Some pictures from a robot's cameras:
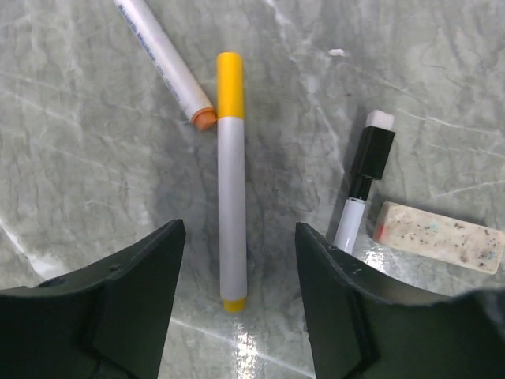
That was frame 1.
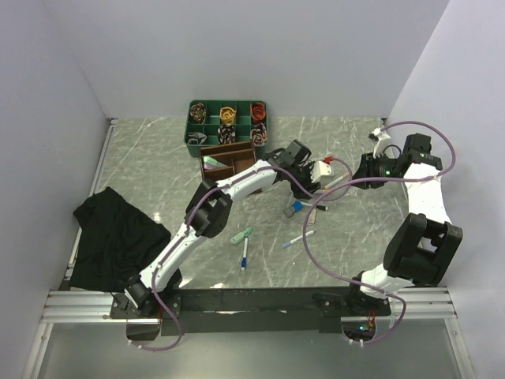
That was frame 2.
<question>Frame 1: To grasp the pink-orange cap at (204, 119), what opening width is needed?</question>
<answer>1.1 centimeters</answer>
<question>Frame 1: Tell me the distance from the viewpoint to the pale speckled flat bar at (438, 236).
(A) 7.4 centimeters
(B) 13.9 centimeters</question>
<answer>B</answer>
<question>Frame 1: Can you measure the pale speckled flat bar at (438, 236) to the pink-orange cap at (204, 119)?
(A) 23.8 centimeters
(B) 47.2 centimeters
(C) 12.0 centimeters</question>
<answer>C</answer>
